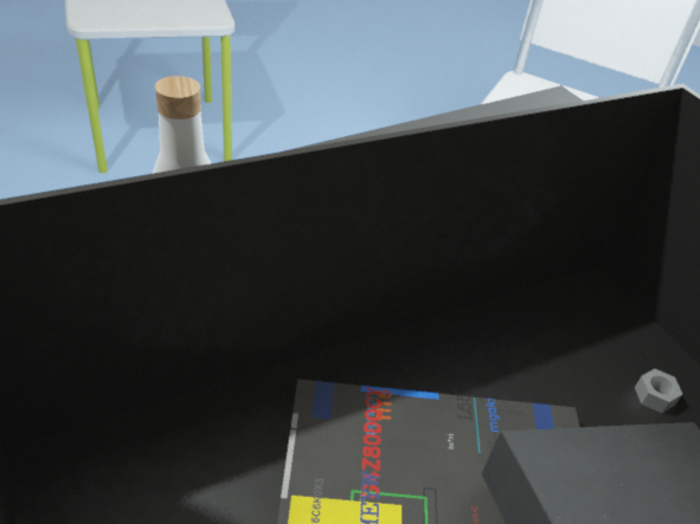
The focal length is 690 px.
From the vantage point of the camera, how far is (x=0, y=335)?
1.472 feet

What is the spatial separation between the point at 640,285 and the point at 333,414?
35.9 cm

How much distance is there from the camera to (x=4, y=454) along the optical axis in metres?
0.515

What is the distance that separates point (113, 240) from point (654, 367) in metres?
0.496

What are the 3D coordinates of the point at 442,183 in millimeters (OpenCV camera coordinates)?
(73, -62, 542)

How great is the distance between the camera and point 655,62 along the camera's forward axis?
1747 mm

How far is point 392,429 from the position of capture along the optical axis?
0.542 meters

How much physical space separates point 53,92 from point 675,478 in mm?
2456

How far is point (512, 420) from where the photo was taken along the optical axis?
0.560 m

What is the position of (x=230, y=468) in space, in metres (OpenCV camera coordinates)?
(-0.090, 0.156, 0.523)

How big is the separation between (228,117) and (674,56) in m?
1.271

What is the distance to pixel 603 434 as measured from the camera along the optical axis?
0.505 metres

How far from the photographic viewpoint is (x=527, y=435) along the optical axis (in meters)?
0.487

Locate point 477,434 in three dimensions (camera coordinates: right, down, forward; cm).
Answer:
(10.2, 13.8, 54.6)

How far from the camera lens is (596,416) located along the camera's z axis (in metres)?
0.593

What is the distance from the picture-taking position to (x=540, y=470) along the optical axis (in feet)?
1.511
